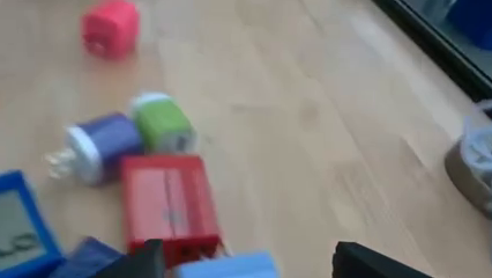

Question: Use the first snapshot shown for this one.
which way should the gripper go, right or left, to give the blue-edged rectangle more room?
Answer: right

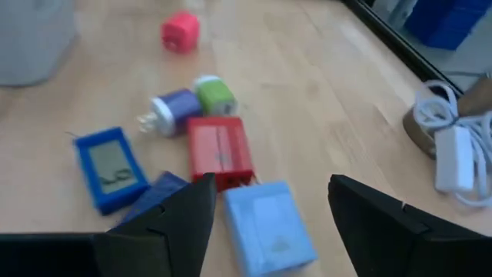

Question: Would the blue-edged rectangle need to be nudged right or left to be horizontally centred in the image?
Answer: right

